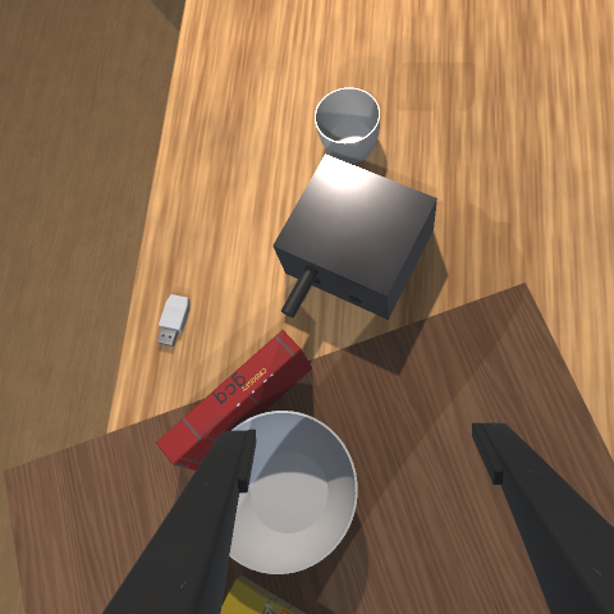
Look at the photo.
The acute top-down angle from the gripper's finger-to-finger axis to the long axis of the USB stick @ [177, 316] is 75 deg.
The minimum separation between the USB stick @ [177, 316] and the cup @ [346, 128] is 15.5 cm.
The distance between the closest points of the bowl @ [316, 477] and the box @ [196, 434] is 0.5 cm.
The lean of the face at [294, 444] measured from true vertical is 43 deg.
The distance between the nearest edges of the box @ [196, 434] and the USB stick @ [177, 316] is 6.5 cm.
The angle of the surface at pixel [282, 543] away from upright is 42 deg.
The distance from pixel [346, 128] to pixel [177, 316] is 20.1 cm.
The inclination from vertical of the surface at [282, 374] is 1 deg.
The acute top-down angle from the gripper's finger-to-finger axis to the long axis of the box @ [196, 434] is 40 deg.
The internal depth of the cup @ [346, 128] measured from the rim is 3.5 cm.
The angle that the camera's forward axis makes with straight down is 20 deg.
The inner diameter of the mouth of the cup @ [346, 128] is 4.7 cm.
